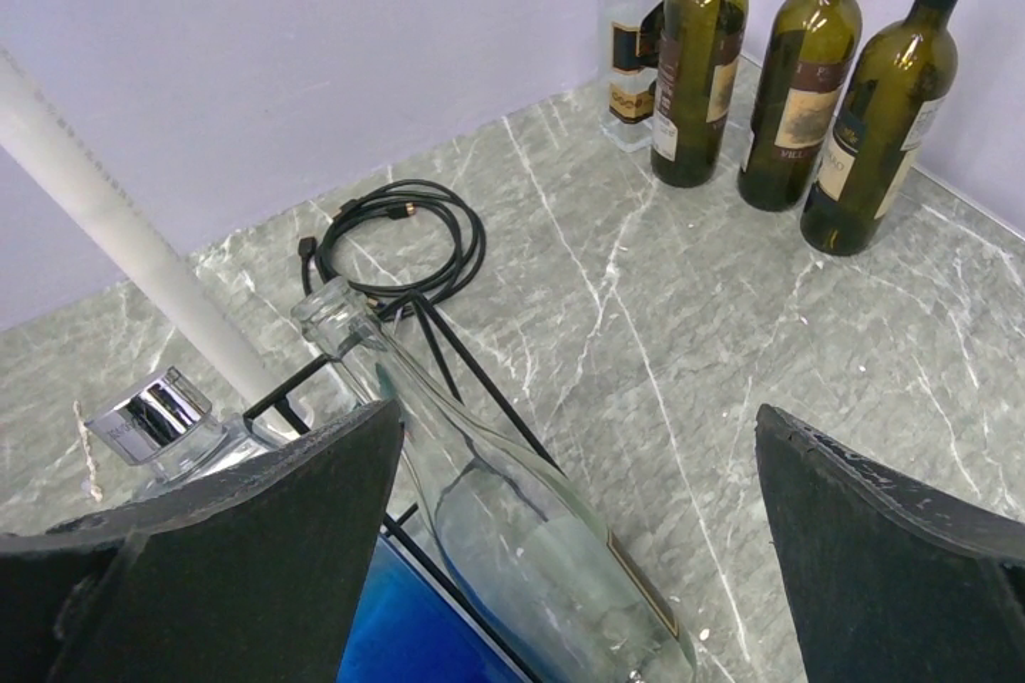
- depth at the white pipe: 24.4 cm
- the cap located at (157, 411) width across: 2.3 cm
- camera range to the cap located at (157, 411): 22.0 cm
